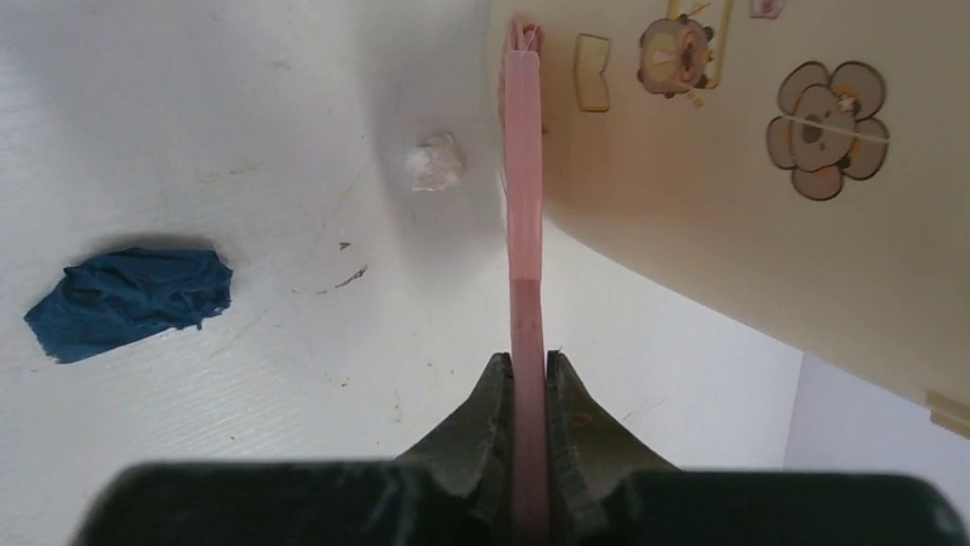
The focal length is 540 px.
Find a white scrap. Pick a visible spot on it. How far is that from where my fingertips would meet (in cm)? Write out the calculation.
Where the fingertips would meet: pixel (527, 358), depth ≈ 14.9 cm
White scrap: pixel (436, 161), depth ≈ 25.7 cm
Ahead = object depth − fingertip depth = 25.7 − 14.9 = 10.8 cm
Right of the fingertips ≈ -4.4 cm
Down from the fingertips ≈ -8.1 cm
Distance = √(ahead² + right² + down²) = √(10.8² + (-4.4)² + (-8.1)²) = 14.2 cm
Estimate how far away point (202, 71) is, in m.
0.19
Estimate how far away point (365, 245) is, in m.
0.25
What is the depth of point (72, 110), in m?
0.17
